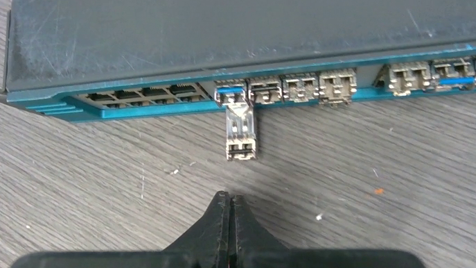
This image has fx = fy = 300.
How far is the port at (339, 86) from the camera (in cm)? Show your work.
Actual size ≈ 1.4 cm
Edge pixels: (319, 89), (356, 85)
Size in pixels = √((356 − 319)² + (89 − 85)²) = 37 px
Depth = focal length × actual size ÷ size in pixels = 300 × 1.4 ÷ 37 = 11.4 cm
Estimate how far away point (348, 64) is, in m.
0.108
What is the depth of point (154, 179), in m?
0.163
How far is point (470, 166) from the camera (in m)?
0.131
